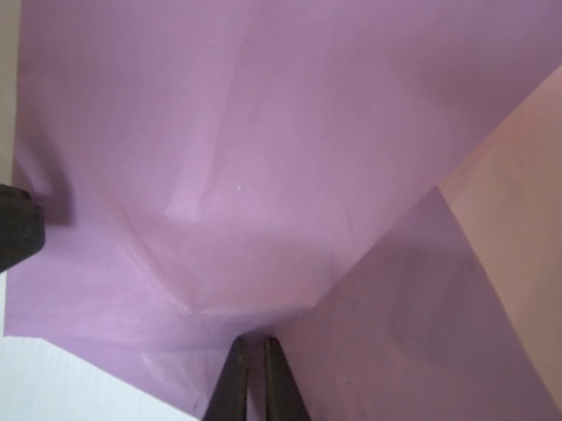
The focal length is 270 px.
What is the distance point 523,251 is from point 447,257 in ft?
0.079

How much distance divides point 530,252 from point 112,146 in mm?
156

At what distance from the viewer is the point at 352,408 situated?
0.103 metres

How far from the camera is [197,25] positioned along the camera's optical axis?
0.095m

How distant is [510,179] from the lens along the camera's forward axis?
10.0 cm

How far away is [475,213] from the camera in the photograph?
10.1 centimetres

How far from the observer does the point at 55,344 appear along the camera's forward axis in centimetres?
11.1

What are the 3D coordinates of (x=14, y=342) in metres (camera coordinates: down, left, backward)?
(0.057, 0.124, -0.113)

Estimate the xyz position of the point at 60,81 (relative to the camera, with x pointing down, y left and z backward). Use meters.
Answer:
(-0.051, 0.094, -0.102)

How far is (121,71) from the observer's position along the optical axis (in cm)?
9.9

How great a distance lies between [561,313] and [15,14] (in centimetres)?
24.3

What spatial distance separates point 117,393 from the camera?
0.111 meters

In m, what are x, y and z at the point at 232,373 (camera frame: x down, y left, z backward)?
(0.043, 0.014, -0.075)

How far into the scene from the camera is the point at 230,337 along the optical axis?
0.347ft

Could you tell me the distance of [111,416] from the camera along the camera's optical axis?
11.2 centimetres

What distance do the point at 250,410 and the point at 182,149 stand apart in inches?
3.85

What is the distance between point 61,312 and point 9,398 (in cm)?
5.0

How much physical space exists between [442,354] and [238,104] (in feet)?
0.366
